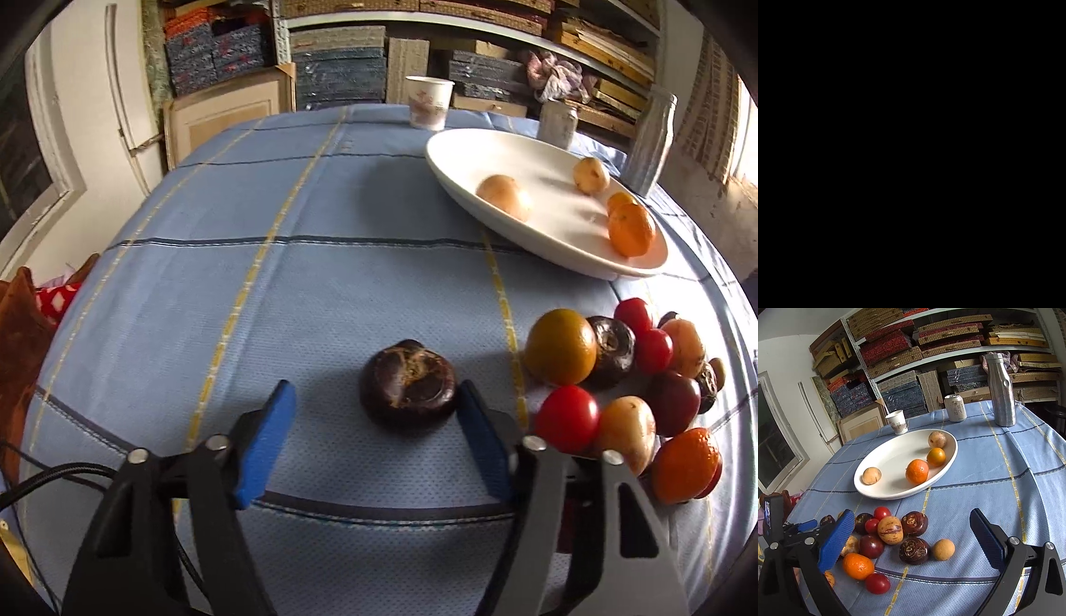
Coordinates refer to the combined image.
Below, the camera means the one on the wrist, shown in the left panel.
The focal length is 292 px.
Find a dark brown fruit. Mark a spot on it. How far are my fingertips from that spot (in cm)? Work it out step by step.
Where the fingertips would meet: pixel (374, 389), depth ≈ 13.1 cm
Dark brown fruit: pixel (408, 384), depth ≈ 10.9 cm
Ahead = object depth - fingertip depth = 10.9 - 13.1 = -2.2 cm
Right of the fingertips ≈ 1.3 cm
Down from the fingertips ≈ -0.7 cm
Distance = sqrt(ahead^2 + right^2 + down^2) = sqrt((-2.2)^2 + 1.3^2 + (-0.7)^2) = 2.6 cm
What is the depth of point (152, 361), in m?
0.14
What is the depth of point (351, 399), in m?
0.13
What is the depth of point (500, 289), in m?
0.17
